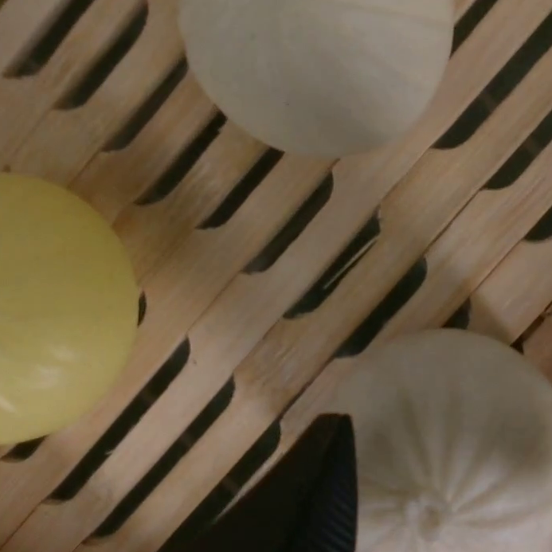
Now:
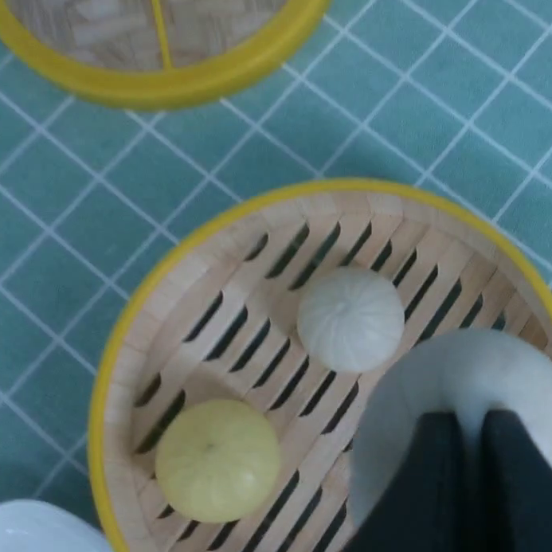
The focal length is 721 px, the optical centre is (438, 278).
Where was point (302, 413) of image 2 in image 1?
[206, 221]
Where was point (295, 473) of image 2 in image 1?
[183, 344]
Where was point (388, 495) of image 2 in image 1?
on the gripper
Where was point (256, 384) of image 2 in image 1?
[110, 143]
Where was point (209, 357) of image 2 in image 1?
[17, 69]
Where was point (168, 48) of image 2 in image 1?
out of view
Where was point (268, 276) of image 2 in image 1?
out of view
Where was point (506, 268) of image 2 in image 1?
out of view
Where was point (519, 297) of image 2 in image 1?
out of view
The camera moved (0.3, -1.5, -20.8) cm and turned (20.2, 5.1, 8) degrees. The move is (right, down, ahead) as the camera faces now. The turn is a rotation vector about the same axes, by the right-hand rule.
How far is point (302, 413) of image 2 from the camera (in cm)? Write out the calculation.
In image 1: (206, 221)
Lens distortion: small
With the camera's turn undone = (206, 221) rotated by (-20.2, -5.1, -8) degrees = (133, 524)
Disparity in x = 133 − 302 = -169 px
Pixels from centre = 133 − 438 = -305 px
Depth = (focal length × move right − pixels from centre × move ahead) / disparity = (721 × 0.3 − (-305) × (-20.8)) / (-169) = (216.3 − 6344) / (-169) = -6127.7 / (-169) = 36.3 cm
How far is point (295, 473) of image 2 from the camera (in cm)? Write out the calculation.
In image 1: (183, 344)
Lens distortion: small
With the camera's turn undone = (183, 344) rotated by (-20.2, -5.1, -8) degrees = (107, 676)
Disparity in y = 676 − 473 = 203 px
Pixels from centre = 676 − 278 = 398 px
Depth = (focal length × move down − pixels from centre × move ahead) / disparity = (721 × (-1.5) − 398 × (-20.8)) / 203 = (-1081.5 − (-8278.4)) / 203 = 7196.9 / 203 = 35.5 cm
